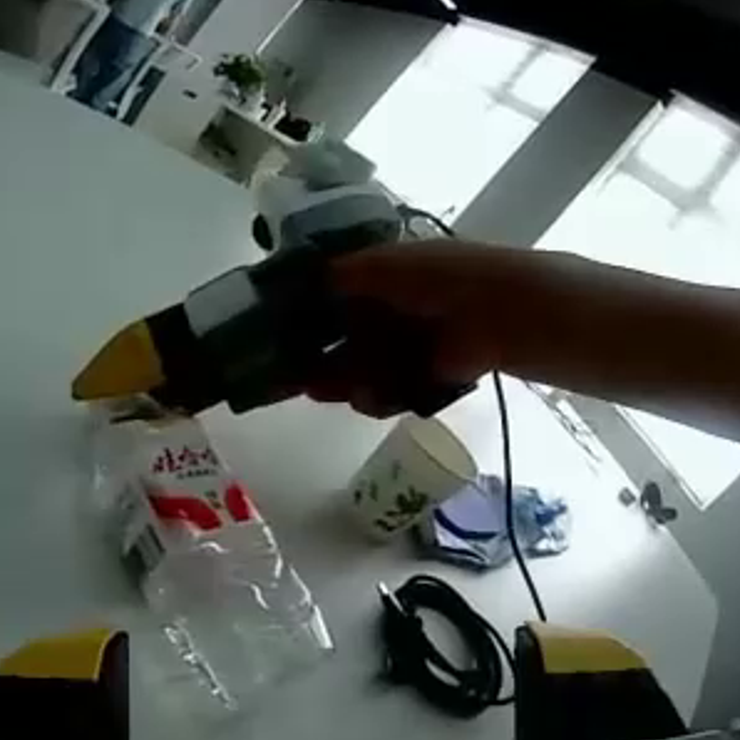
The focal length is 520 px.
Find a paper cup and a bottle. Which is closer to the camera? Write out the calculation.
Paper cup: at (420, 460), depth ≈ 32.6 cm
Bottle: at (234, 614), depth ≈ 19.2 cm
Compare the depths: 19.2 < 32.6
Answer: bottle
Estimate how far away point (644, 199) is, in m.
2.42
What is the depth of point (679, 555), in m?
1.38
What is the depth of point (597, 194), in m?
2.63
